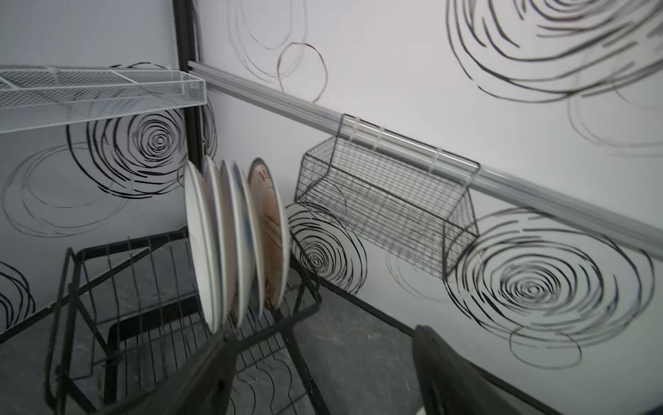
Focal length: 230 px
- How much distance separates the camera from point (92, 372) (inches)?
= 16.1
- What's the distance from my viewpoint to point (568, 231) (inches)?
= 16.1
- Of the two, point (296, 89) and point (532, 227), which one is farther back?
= point (296, 89)
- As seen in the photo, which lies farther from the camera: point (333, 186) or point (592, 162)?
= point (333, 186)
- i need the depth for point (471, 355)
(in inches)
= 23.3
